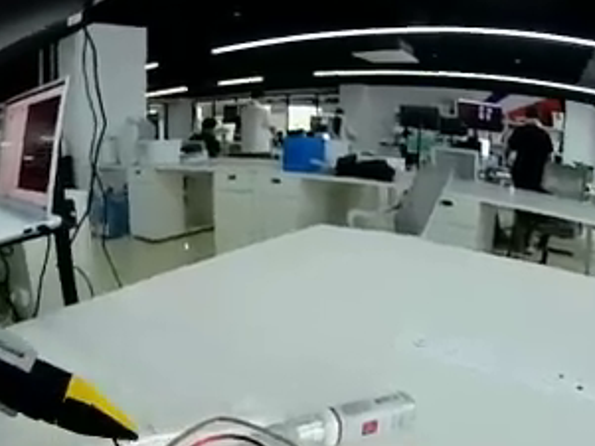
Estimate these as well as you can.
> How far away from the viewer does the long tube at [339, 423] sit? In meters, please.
0.32 m
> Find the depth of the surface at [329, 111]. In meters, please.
5.52 m
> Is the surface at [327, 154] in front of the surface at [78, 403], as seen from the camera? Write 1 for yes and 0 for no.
0
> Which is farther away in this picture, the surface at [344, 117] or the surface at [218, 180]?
The surface at [344, 117]
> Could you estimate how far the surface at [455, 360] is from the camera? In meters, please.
0.48 m
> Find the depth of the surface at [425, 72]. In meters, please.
5.52 m
